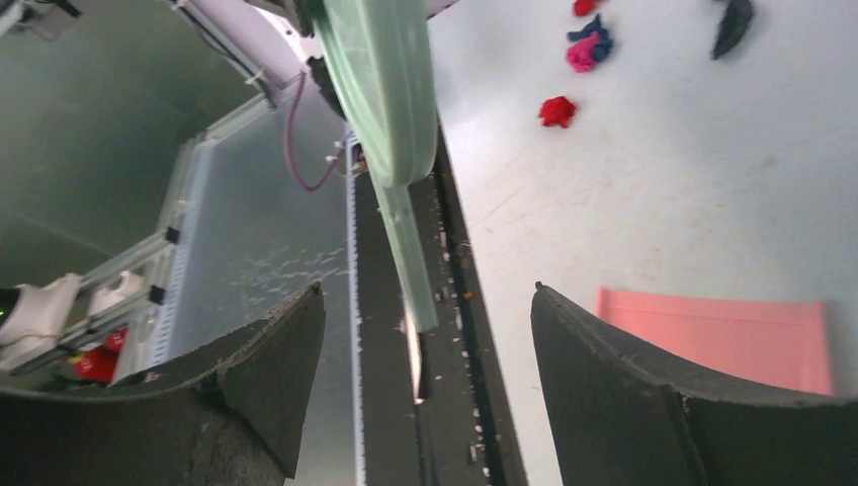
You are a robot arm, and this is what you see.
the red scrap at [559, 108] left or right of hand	right
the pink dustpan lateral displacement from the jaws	right 22.9 cm
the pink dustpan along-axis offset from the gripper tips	5.7 cm
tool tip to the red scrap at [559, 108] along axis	32.6 cm
